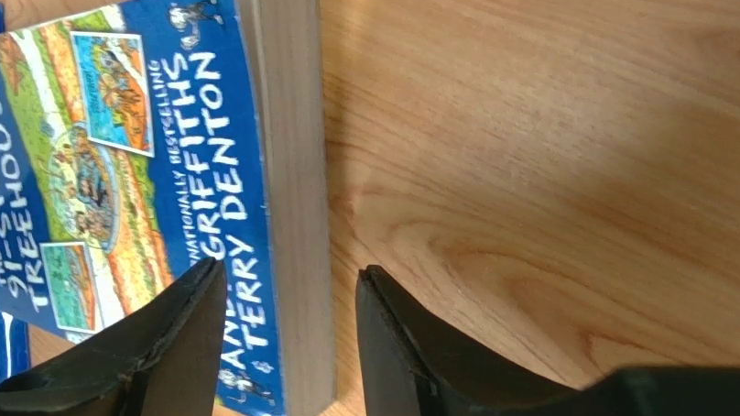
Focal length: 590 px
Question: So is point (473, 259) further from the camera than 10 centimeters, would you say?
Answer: Yes

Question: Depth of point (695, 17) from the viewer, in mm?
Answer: 124 millimeters

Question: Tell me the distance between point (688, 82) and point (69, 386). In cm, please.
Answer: 12.4 centimeters

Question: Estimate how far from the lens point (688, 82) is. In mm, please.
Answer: 126 millimeters

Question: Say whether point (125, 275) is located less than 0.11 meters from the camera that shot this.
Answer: No

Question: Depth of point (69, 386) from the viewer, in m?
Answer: 0.067 meters

